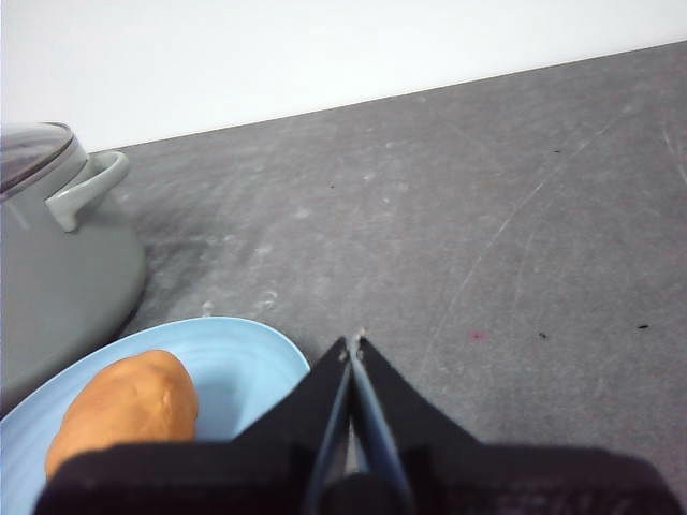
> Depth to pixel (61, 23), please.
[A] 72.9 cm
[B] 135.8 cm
A
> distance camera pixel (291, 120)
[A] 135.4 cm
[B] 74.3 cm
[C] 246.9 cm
B
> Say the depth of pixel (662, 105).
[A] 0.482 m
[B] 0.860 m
A
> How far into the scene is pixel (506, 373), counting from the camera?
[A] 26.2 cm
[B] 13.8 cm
A
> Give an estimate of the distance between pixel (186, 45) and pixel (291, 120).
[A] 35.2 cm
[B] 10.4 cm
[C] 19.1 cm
C
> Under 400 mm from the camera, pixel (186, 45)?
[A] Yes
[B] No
B
